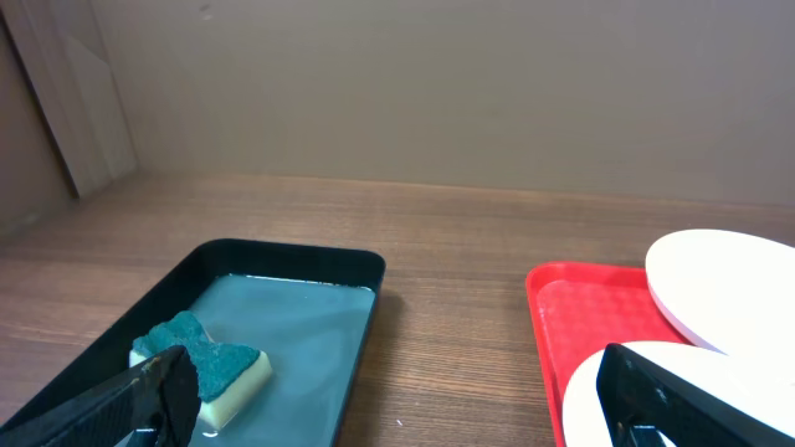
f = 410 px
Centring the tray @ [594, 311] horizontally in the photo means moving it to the left.
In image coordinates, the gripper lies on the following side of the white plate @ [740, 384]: left.
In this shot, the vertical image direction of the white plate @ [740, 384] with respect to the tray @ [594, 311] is down.
